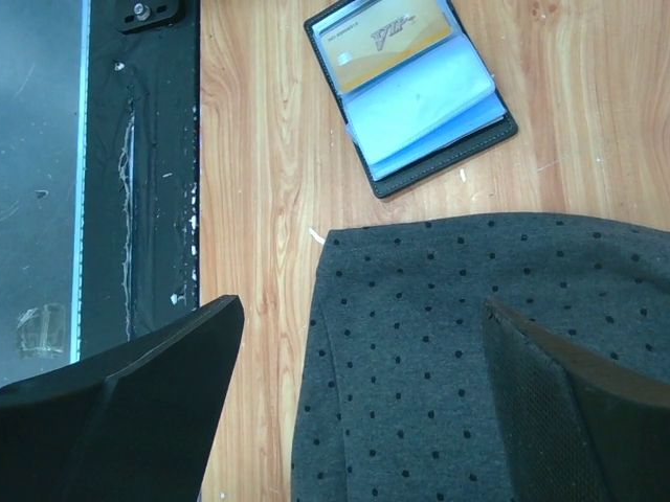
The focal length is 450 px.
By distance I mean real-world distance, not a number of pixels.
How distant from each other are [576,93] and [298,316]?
0.787ft

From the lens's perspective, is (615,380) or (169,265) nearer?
(615,380)

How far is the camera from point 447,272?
289 millimetres

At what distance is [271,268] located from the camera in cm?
34.4

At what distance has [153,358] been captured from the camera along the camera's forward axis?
9.7 cm

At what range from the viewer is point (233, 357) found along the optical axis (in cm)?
14.7

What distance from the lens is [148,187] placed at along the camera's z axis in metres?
0.40

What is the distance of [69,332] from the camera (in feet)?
1.35

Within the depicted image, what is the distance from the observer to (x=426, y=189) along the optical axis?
30.5 cm

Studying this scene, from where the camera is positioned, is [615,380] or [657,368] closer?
[615,380]

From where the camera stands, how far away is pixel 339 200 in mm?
329

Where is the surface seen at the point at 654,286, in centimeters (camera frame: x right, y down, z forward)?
(17.9, 2.0, 23.6)

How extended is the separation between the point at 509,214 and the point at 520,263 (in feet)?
0.10

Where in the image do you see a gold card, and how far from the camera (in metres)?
(384, 42), 0.315 metres

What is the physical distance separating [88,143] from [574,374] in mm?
455

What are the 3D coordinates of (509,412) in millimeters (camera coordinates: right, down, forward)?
(45, 42, 112)

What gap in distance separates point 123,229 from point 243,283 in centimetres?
12.8

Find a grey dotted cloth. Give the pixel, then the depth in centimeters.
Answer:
(562,314), 24.2 centimeters

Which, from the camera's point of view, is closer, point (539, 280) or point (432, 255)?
point (539, 280)
